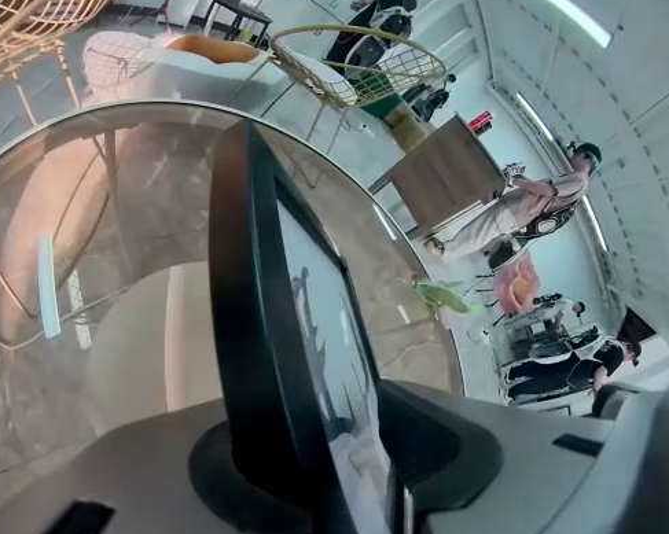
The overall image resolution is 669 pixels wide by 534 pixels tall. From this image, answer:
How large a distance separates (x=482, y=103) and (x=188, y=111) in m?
5.887

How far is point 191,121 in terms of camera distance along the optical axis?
17.8 cm

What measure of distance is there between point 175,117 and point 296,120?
1.384 meters

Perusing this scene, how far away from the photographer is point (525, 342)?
8.226ft

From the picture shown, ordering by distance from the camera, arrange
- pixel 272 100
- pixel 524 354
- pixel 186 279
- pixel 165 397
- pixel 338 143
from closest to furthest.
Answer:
1. pixel 165 397
2. pixel 186 279
3. pixel 272 100
4. pixel 338 143
5. pixel 524 354

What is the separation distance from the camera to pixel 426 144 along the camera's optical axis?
3.426 ft

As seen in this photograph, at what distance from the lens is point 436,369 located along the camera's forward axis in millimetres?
300

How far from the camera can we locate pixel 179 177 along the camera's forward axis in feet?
1.939

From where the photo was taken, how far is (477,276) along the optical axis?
101.61 inches

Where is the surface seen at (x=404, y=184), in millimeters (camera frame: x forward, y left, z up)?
(1183, -421, 504)

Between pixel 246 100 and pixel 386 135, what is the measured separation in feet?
9.385

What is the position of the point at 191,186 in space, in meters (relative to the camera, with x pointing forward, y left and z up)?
(0.608, 0.482, 0.278)

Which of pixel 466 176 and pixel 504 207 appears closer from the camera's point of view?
pixel 466 176

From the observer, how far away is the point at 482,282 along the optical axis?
263.0 cm

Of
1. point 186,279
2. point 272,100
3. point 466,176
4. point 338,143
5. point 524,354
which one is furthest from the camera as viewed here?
point 524,354

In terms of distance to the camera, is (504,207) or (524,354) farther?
(524,354)

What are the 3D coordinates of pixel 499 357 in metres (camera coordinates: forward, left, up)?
(1.965, -1.985, -1.079)

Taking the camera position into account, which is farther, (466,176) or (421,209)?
(421,209)

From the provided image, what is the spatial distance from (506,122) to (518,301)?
160.09 inches

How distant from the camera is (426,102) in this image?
133.33 inches

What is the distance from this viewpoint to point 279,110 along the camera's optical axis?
3.867 ft

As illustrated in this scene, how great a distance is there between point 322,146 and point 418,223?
81.6 centimetres

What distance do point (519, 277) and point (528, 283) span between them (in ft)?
0.795
